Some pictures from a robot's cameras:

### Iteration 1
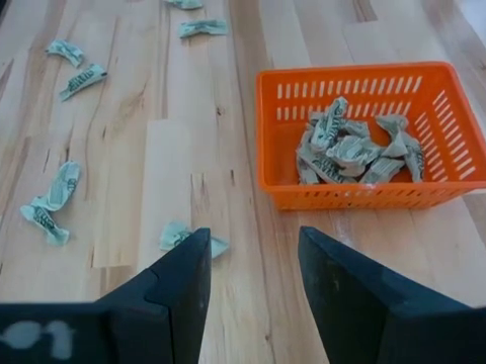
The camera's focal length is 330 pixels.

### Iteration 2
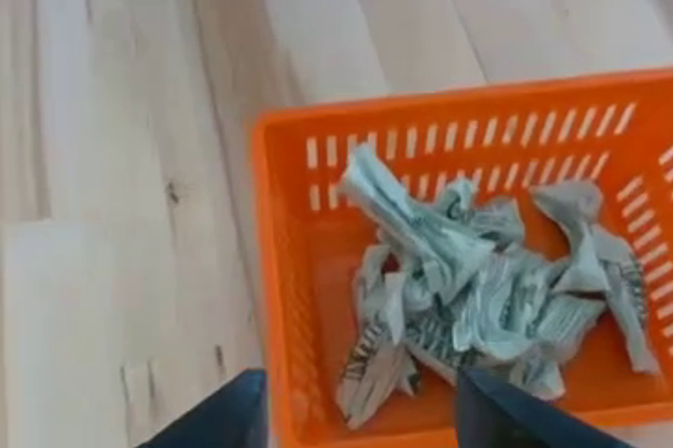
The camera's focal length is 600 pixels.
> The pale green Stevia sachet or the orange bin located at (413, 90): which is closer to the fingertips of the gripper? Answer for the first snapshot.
The orange bin
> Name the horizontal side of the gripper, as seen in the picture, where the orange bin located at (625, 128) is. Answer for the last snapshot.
Right
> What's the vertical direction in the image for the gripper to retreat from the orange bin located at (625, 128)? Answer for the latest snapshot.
Down
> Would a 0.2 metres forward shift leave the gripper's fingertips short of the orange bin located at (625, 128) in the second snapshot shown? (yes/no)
No
